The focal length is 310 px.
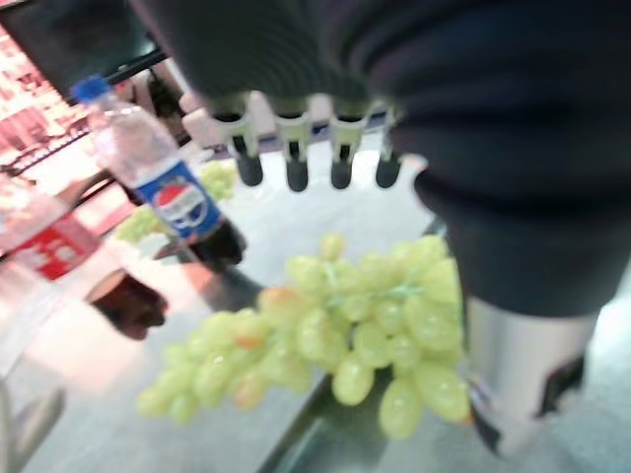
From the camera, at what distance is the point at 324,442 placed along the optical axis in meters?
0.18

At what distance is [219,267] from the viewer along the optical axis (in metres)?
0.37

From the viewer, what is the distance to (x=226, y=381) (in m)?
0.21

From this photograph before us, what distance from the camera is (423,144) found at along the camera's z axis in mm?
59

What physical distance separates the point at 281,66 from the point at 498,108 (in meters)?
0.05

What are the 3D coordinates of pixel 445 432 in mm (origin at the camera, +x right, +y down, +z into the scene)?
(65, 94, 164)

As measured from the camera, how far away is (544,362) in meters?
0.07

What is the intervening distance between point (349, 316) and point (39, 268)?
30.4cm

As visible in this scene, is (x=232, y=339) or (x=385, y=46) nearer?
(x=385, y=46)

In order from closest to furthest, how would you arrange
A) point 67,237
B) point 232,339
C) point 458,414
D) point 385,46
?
point 385,46 → point 458,414 → point 232,339 → point 67,237

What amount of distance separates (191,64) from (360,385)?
0.567 ft

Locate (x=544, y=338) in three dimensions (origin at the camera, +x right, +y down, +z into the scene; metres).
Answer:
(0.048, 0.018, 0.066)

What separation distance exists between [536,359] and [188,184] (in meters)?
0.33

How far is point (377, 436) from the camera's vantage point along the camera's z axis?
0.575 feet

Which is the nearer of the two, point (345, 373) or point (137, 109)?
point (345, 373)

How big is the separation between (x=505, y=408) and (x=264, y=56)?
0.11 meters

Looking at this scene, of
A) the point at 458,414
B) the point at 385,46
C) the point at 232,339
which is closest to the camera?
the point at 385,46

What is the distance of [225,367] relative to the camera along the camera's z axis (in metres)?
0.21

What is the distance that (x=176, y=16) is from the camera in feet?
0.21

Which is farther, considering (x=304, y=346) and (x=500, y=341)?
(x=304, y=346)

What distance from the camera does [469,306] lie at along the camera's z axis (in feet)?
0.24

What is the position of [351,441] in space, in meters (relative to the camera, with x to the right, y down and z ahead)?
(0.017, 0.108, 0.179)

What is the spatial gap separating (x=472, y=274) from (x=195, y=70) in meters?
0.08
